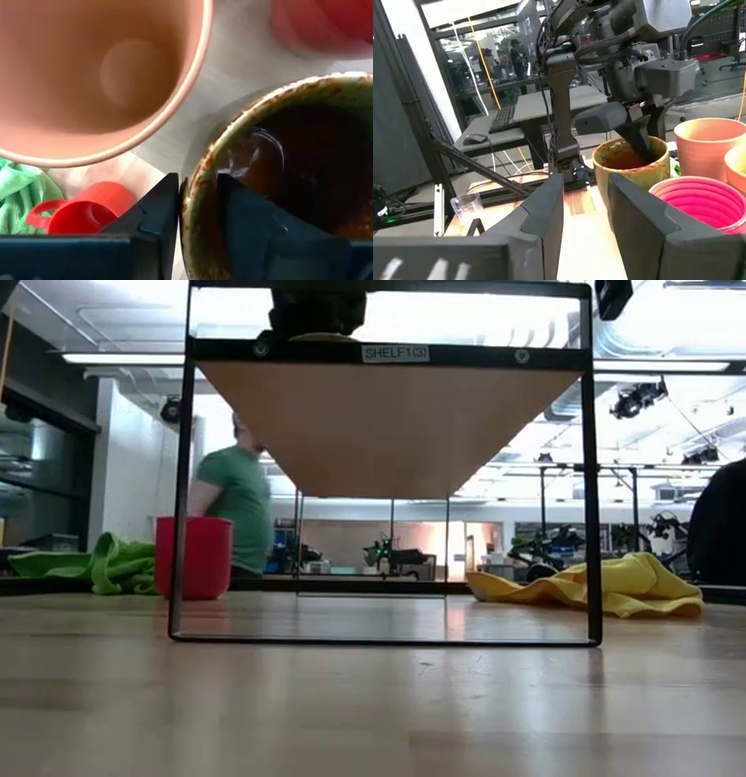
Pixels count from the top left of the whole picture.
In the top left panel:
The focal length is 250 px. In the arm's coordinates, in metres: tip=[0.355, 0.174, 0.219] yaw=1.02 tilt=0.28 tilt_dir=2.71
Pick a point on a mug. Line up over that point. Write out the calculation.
Mug: at (325, 156)
Spot straight below the gripper: (202, 185)
Error right in the image ≈ 0.072 m
Error up in the image ≈ 0.009 m
Image right, in the arm's axes = (cos(yaw), sin(yaw)) = (cos(1.02), sin(1.02)) = (0.523, 0.852)
Image up, in the arm's axes = (-sin(yaw), cos(yaw)) = (-0.852, 0.523)
Move = error right * image right + error up * image up = 0.072 * (0.523, 0.852) + 0.009 * (-0.852, 0.523) = (0.030, 0.066) m
Goal = tip + move = (0.355, 0.174) + (0.030, 0.066) = (0.385, 0.240) m
Distance to move = sqrt(0.030^2 + 0.066^2) = 0.072 m
Lined up already (within 0.02 m)? 0.072 >= 0.02, so no
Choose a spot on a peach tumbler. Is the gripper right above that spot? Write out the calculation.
Peach tumbler: at (61, 71)
Spot straight below the gripper: (202, 185)
Error right in the image ≈ -0.074 m
Error up in the image ≈ 0.055 m
Image right, in the arm's axes = (cos(yaw), sin(yaw)) = (cos(1.02), sin(1.02)) = (0.523, 0.852)
Image up, in the arm's axes = (-sin(yaw), cos(yaw)) = (-0.852, 0.523)
Move = error right * image right + error up * image up = -0.074 * (0.523, 0.852) + 0.055 * (-0.852, 0.523) = (-0.086, -0.034) m
Goal = tip + move = (0.355, 0.174) + (-0.086, -0.034) = (0.269, 0.140) m
Distance to move = sqrt((-0.086)^2 + (-0.034)^2) = 0.092 m
Lined up (within 0.02 m)? 0.092 >= 0.02, so no
